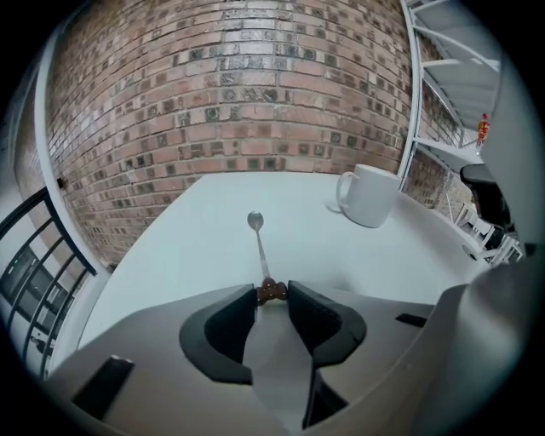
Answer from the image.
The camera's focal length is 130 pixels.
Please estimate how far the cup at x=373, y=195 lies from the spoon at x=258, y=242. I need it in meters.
0.183
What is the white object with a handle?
A mug
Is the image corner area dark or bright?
Dark
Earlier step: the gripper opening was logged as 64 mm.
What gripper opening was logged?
64 mm
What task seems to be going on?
Handling a spoon
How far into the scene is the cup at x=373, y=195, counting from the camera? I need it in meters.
0.164
